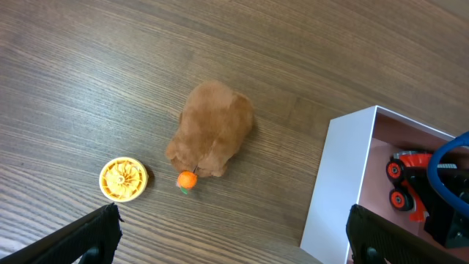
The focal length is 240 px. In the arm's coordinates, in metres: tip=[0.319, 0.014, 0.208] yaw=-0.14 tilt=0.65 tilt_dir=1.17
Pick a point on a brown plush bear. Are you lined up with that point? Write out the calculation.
Brown plush bear: pixel (217, 114)
Going straight down, the gripper lands at: (201, 186)
Offset right in the image ≈ 0.009 m
Offset up in the image ≈ 0.074 m
Image right, in the arm's axes = (cos(yaw), sin(yaw)) = (cos(-0.14), sin(-0.14)) = (0.990, -0.140)
Image up, in the arm's axes = (-sin(yaw), cos(yaw)) = (0.140, 0.990)
Move = offset right · image right + offset up · image up = 0.009 · (0.990, -0.140) + 0.074 · (0.140, 0.990) = (0.019, 0.072) m
New position = tip + move = (0.319, 0.014) + (0.019, 0.072) = (0.338, 0.086) m
Length of the move = √(0.019² + 0.072²) = 0.074 m
Lined up (within 0.02 m)? 0.074 ≥ 0.02, so no
